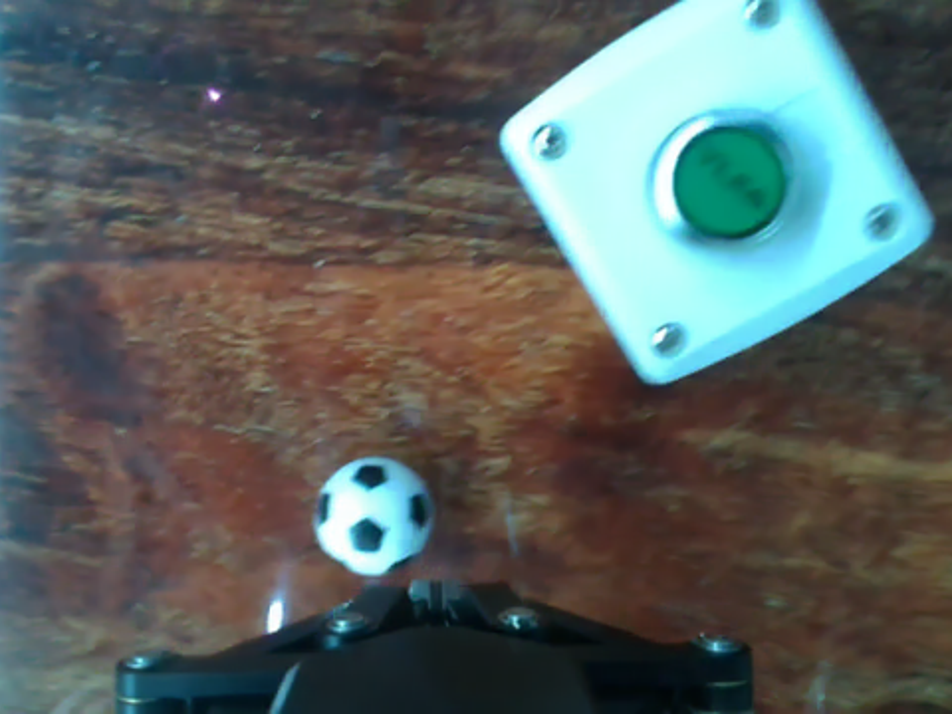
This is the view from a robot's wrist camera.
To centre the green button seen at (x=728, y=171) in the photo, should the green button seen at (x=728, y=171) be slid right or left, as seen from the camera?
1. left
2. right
1
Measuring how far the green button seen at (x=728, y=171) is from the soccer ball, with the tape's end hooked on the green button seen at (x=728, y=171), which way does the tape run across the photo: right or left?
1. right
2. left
2
